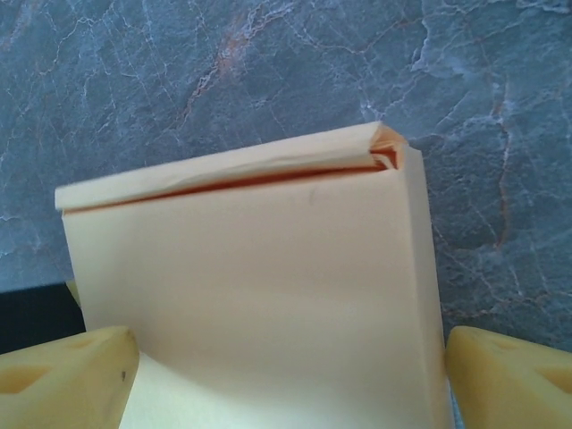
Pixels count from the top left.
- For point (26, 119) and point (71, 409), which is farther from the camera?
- point (26, 119)
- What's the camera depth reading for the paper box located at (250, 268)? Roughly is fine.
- 8 cm
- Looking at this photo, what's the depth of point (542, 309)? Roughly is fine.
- 9 cm
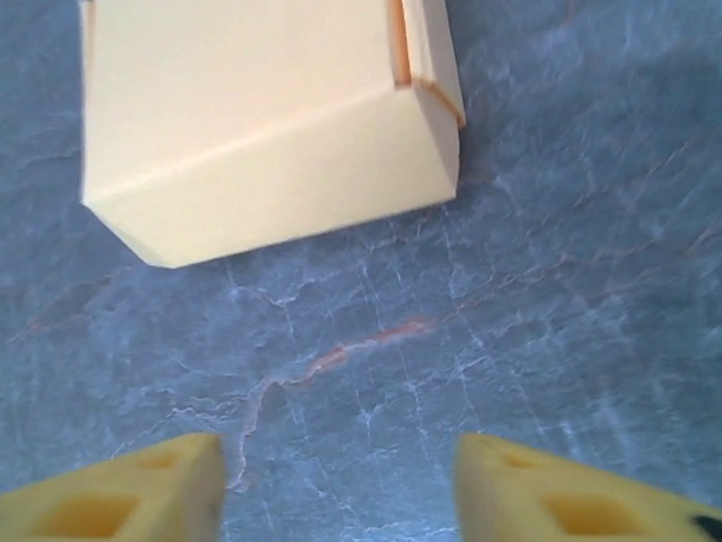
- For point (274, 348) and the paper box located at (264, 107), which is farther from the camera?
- point (274, 348)
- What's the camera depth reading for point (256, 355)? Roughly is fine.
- 22 cm
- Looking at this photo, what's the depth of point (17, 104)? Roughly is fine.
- 33 cm
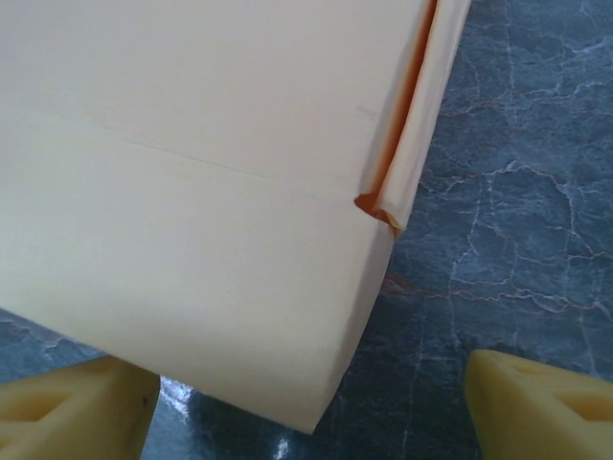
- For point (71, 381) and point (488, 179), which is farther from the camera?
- point (488, 179)
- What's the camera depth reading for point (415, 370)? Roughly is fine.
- 11 cm
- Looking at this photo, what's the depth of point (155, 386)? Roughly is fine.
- 9 cm
